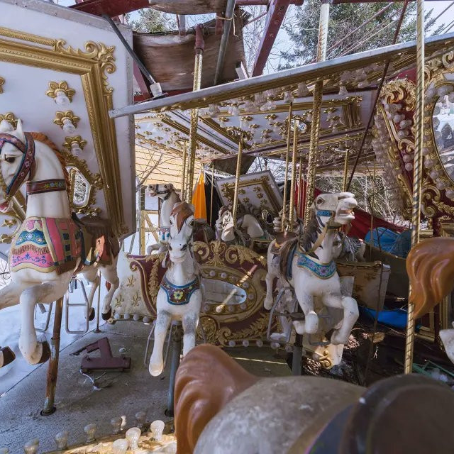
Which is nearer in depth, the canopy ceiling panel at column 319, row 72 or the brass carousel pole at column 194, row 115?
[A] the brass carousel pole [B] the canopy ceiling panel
B
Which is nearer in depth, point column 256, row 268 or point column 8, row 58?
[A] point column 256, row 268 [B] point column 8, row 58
B
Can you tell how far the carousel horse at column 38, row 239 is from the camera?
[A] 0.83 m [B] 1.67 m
B
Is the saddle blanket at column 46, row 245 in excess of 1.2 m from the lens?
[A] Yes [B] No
A
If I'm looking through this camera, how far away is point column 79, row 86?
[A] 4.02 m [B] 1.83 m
B
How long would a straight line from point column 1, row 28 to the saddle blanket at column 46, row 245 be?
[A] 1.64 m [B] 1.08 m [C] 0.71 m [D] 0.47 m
B
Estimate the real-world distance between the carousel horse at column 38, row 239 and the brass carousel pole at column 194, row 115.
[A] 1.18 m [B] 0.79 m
A
